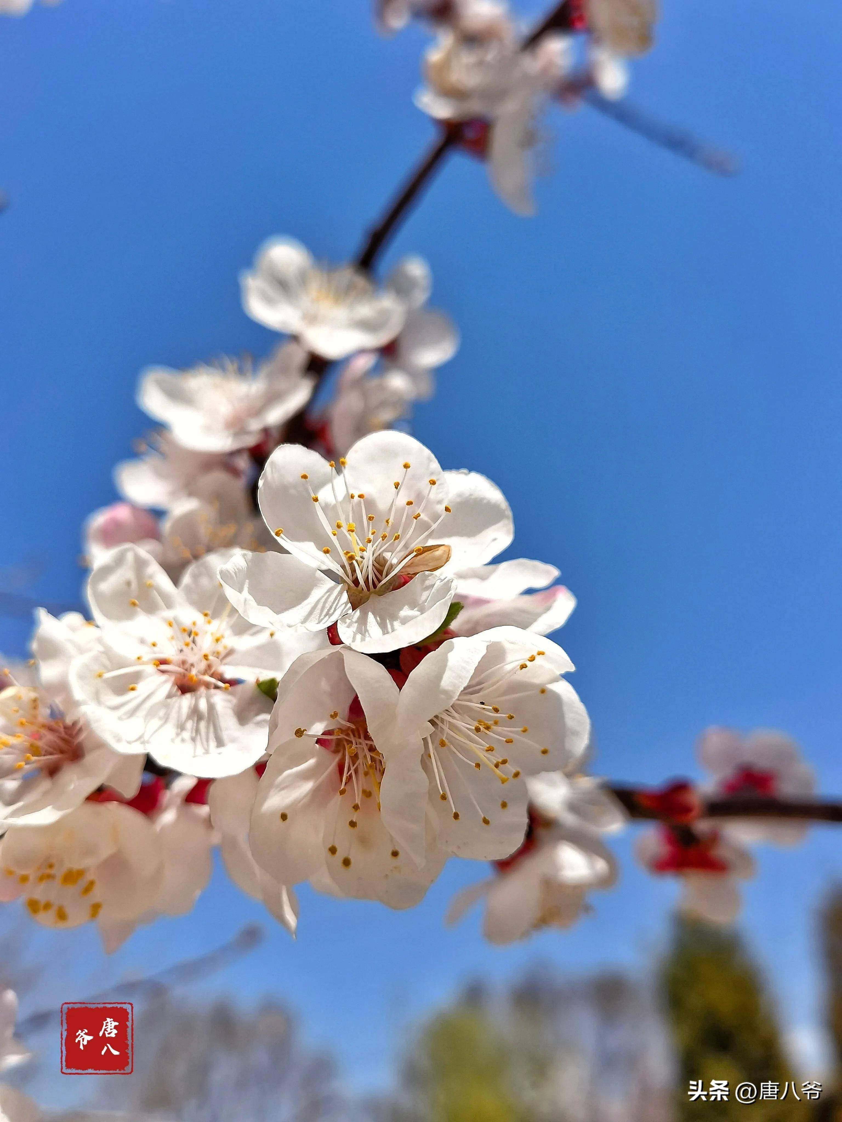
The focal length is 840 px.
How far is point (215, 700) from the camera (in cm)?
8.4
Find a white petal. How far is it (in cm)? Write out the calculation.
Pixel: (282, 591)
Endpoints: (219, 574), (346, 609)
Size in pixels = √((346 − 219)² + (609 − 574)²) = 132 px
Real size ≈ 1.2 cm
Depth = focal length × real size / size in pixels = 840 × 1.2 / 132 = 7.6 cm
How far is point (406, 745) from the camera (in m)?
0.072
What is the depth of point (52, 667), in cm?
8.6
